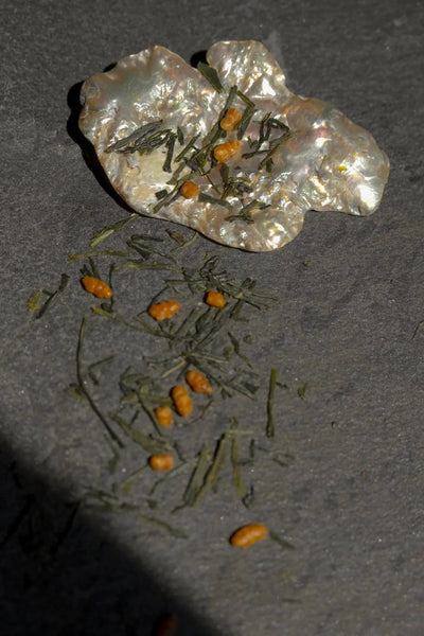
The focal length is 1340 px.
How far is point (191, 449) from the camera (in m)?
0.23
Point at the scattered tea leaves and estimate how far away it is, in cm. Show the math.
Location: (270, 403)
Edge pixels: (269, 437), (272, 369)
Span in the image = √((272 - 269)² + (437 - 369)²) = 68 px
Physical span ≈ 1.2 cm
Depth = focal length · physical span / span in the image = 1340 · 1.2 / 68 = 23.6 cm
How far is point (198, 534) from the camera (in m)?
0.22
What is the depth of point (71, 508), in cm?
21.9
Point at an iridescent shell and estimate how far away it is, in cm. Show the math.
Location: (194, 110)
Edge pixels: (82, 100), (383, 189)
Span in the image = √((383 - 82)² + (189 - 100)²) = 314 px
Physical span ≈ 6.0 cm
Depth = focal length · physical span / span in the image = 1340 · 6.0 / 314 = 25.6 cm
